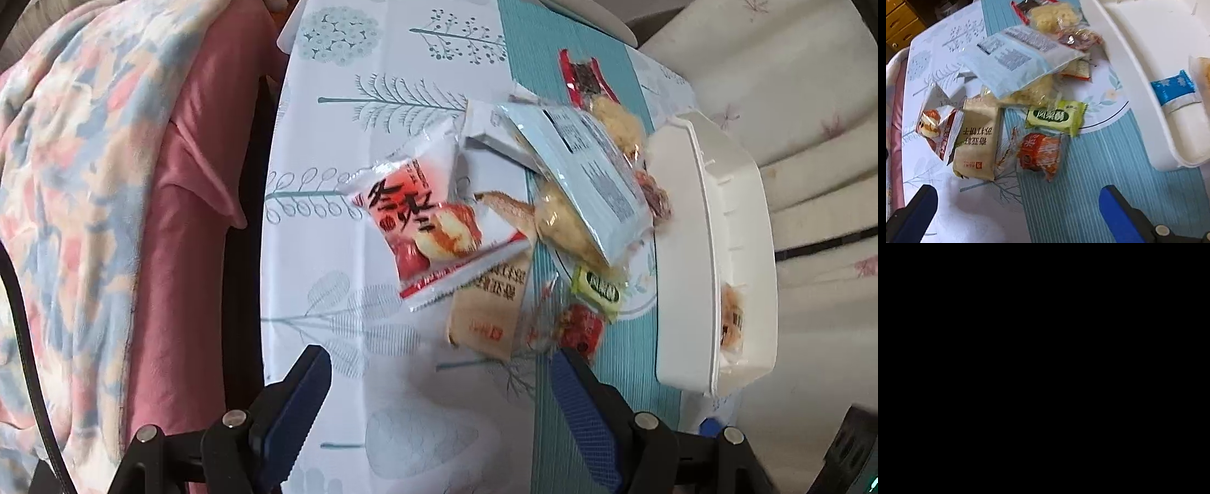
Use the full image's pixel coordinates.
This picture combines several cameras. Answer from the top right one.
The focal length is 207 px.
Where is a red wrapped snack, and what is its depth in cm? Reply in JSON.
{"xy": [1040, 154], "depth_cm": 22.3}
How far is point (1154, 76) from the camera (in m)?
0.236
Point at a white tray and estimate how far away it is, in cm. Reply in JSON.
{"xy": [1129, 71], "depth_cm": 19.3}
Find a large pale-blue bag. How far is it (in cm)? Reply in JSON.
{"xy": [1014, 61], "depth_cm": 24.1}
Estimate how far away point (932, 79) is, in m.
0.377
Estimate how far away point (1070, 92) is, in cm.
27.3
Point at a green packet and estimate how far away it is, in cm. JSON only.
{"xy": [1056, 116], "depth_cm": 24.8}
